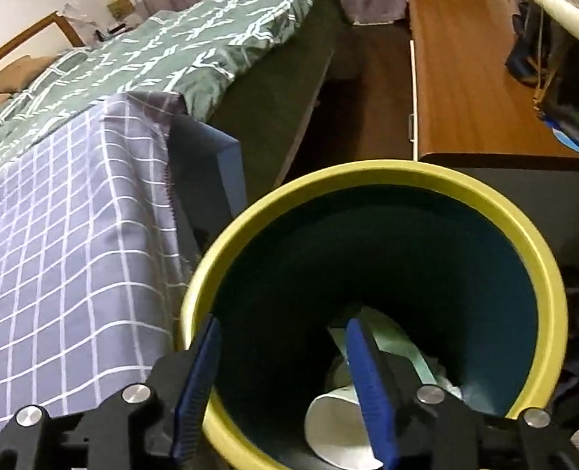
Which has the larger depth value, the surface at (14, 158) or the surface at (489, 83)?
The surface at (14, 158).

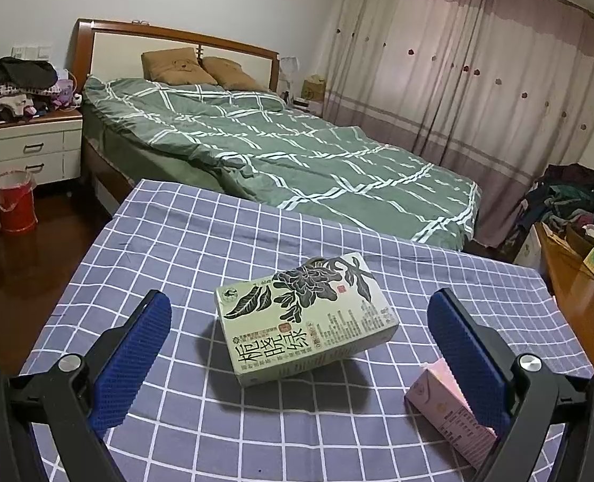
Which has the larger depth value, the surface at (377, 288) or the surface at (323, 17)?
The surface at (323, 17).

